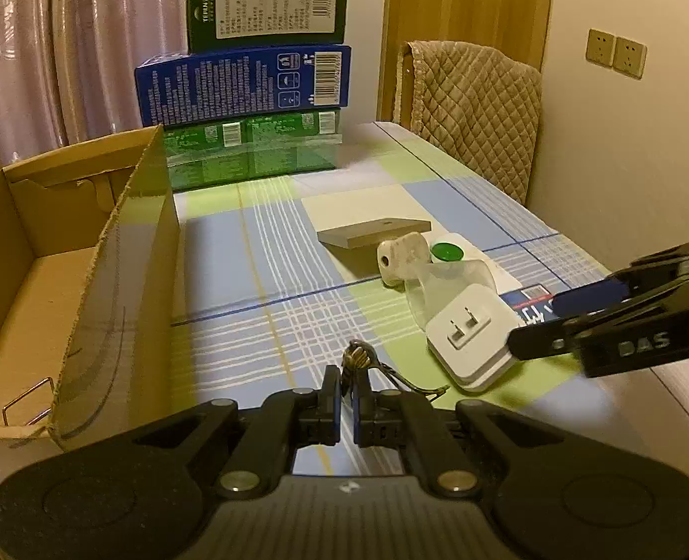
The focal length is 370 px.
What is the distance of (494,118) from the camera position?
0.756 metres

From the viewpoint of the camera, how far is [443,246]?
0.342 metres

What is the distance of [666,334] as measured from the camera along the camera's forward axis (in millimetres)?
96

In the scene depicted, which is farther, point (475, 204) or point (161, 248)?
point (475, 204)

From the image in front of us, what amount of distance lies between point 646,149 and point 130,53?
1.637 meters

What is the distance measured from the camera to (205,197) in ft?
1.516

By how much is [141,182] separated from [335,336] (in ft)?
0.620

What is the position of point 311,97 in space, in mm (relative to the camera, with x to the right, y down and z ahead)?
(-44, -242, 451)

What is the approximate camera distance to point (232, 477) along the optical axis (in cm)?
5.9

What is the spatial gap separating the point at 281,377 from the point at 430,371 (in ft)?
0.360

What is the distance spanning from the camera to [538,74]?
739 millimetres

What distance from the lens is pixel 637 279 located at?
178mm

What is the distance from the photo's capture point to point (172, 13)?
977 millimetres

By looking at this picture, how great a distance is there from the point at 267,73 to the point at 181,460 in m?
0.461

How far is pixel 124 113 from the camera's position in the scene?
1.142 m

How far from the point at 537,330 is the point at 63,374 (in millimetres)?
213

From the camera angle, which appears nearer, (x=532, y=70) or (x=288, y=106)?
(x=288, y=106)

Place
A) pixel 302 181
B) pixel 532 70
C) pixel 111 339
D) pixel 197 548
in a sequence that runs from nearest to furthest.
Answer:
pixel 197 548, pixel 111 339, pixel 302 181, pixel 532 70

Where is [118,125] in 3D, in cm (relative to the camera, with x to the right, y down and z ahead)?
(-87.0, -59.7, 114.9)

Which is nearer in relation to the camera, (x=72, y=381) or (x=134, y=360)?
(x=72, y=381)

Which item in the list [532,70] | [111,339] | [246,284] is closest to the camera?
[111,339]

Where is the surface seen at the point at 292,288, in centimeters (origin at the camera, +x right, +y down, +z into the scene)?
(-4.7, 0.8, 33.2)

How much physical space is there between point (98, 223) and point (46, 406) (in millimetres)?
222
